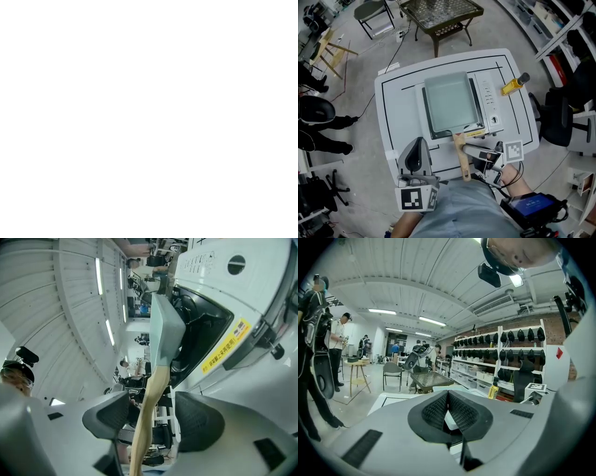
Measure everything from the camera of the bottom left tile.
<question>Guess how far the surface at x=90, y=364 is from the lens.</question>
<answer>Maybe 2710 mm.</answer>
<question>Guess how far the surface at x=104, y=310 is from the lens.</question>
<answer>Maybe 3195 mm.</answer>
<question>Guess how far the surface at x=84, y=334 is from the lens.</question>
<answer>Maybe 2213 mm.</answer>
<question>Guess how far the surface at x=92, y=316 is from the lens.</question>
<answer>Maybe 2510 mm.</answer>
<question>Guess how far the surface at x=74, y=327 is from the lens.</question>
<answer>Maybe 1613 mm.</answer>
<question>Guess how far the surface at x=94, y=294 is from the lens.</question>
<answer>Maybe 2248 mm.</answer>
